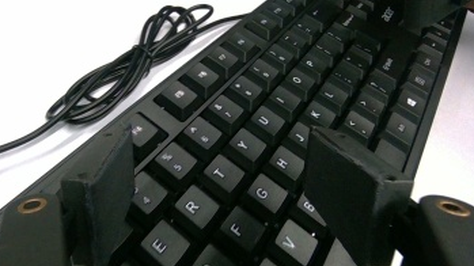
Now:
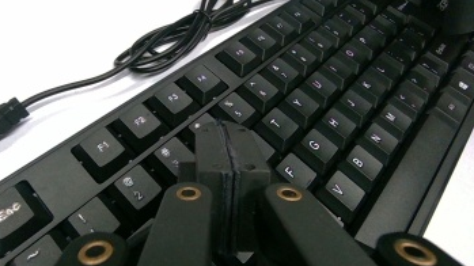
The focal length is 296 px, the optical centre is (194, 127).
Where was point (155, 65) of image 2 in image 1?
[93, 113]
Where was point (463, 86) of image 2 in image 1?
[411, 102]
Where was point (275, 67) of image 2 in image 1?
[217, 106]
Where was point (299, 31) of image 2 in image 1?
[244, 60]
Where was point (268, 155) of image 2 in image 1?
[212, 212]
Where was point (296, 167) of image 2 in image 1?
[243, 222]
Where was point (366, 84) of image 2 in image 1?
[314, 114]
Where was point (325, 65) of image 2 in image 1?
[271, 97]
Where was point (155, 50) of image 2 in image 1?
[92, 96]
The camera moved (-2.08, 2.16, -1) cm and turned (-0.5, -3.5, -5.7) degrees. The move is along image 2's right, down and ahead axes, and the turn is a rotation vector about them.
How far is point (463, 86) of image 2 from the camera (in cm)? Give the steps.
In image 1: (411, 102)
Lens distortion: small
Without the rotation = (411, 102) rotated by (0.5, 3.5, 5.7) degrees = (442, 122)
Disparity in y = 122 - 86 = 36 px
Pixels from centre = 122 - 127 = -5 px
Depth = (focal length · move down - pixels from centre · move ahead) / disparity = (296 · 2.16 - (-5) · (-1)) / 36 = (639.36 - 5) / 36 = 634.36 / 36 = 17.6 cm
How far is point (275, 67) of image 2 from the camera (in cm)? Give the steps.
In image 1: (217, 106)
Lens distortion: small
Without the rotation = (217, 106) rotated by (0.5, 3.5, 5.7) degrees = (237, 107)
Disparity in y = 107 - 67 = 40 px
Pixels from centre = 107 - 127 = -20 px
Depth = (focal length · move down - pixels from centre · move ahead) / disparity = (296 · 2.16 - (-20) · (-1)) / 40 = (639.36 - 20) / 40 = 619.36 / 40 = 15.5 cm
